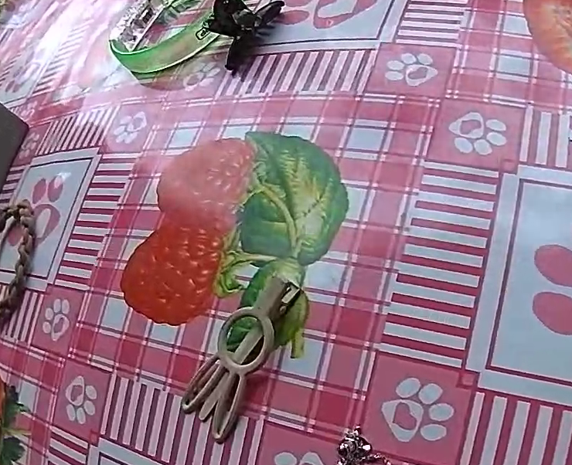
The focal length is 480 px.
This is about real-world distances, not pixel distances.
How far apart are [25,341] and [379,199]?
0.560 ft

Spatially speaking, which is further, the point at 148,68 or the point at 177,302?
the point at 148,68

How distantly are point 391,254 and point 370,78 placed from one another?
77mm

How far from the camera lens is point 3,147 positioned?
263 millimetres

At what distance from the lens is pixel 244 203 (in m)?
0.175

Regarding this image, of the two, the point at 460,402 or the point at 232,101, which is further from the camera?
the point at 232,101

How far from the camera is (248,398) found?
143 mm

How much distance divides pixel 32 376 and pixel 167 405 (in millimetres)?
84

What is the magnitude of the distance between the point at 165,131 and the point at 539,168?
15.6 cm

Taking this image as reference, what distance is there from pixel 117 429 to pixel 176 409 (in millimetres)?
30

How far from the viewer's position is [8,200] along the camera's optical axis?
25.5cm

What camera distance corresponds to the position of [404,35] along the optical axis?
0.185m

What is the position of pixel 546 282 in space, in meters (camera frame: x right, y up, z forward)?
(0.074, -0.012, 0.122)

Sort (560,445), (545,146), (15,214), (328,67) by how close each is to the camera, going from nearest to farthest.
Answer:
(560,445) < (545,146) < (328,67) < (15,214)

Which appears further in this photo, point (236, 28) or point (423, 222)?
point (236, 28)

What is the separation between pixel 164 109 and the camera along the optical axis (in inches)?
8.70

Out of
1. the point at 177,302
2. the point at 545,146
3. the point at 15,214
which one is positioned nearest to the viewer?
the point at 545,146

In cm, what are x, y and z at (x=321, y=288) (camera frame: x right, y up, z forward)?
(1.1, -1.8, 14.9)

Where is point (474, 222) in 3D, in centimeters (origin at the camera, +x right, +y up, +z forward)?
(5.7, 0.5, 13.9)

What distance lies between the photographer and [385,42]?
186mm

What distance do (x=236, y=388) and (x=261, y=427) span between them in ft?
0.049

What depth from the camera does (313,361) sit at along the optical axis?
140 mm

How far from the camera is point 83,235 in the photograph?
20.8 centimetres
